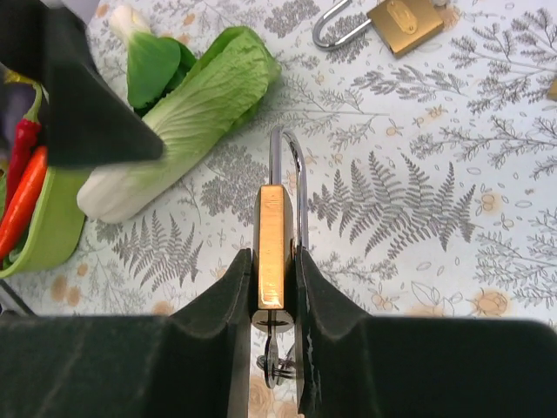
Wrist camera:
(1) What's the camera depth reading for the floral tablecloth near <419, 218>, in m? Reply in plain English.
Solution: Seen from the camera, the floral tablecloth near <419, 218> lies at a depth of 0.302 m.
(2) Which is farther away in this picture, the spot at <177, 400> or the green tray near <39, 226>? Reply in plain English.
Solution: Between the spot at <177, 400> and the green tray near <39, 226>, the one lying at greater depth is the green tray near <39, 226>.
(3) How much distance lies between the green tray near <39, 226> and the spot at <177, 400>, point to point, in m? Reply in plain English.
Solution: The 3D distance between the green tray near <39, 226> and the spot at <177, 400> comes to 0.487 m.
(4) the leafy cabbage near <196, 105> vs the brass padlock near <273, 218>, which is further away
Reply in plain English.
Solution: Between the leafy cabbage near <196, 105> and the brass padlock near <273, 218>, the one lying at greater depth is the leafy cabbage.
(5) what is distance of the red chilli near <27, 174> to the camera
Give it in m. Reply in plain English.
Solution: From where the picture was taken, the red chilli near <27, 174> is about 0.480 m away.
